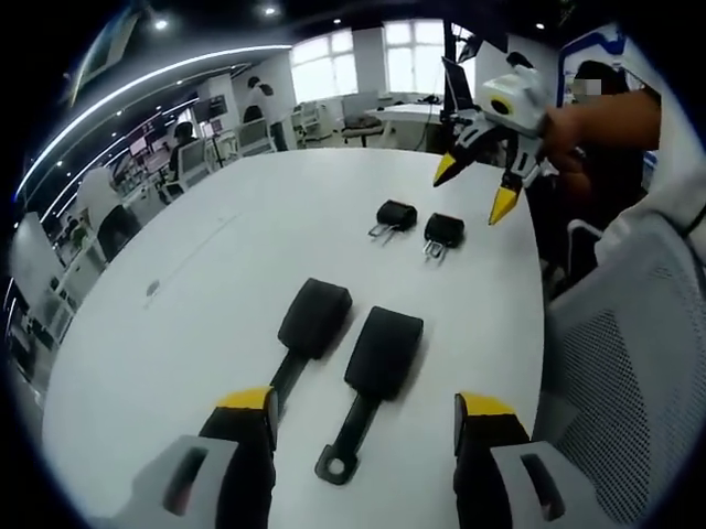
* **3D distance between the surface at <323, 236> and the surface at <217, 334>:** 20 centimetres.
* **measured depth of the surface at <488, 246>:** 29 centimetres.
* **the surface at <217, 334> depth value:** 23 centimetres.
